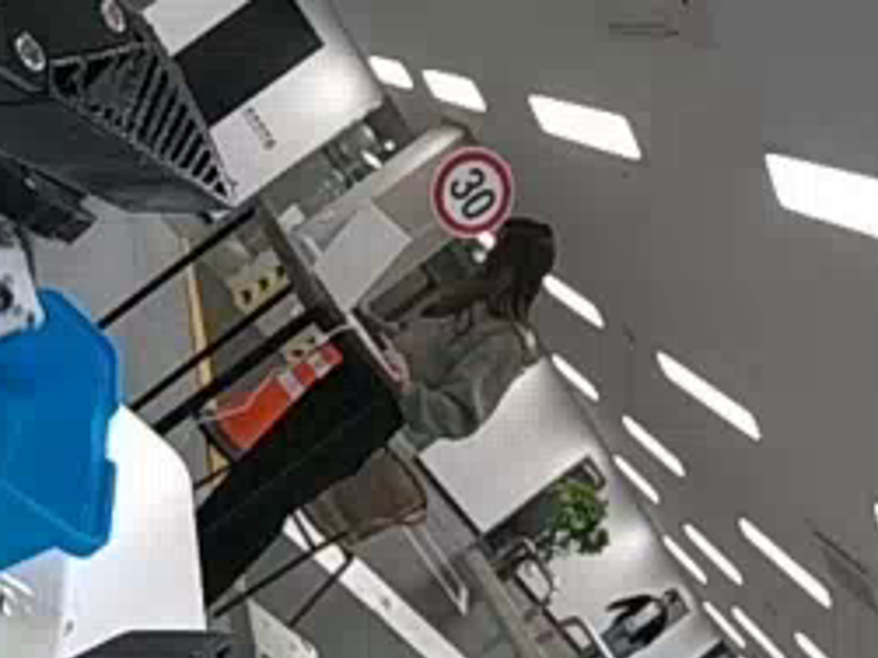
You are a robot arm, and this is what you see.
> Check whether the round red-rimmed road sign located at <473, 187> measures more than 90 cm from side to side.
no
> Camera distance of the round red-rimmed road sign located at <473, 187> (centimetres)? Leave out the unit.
385
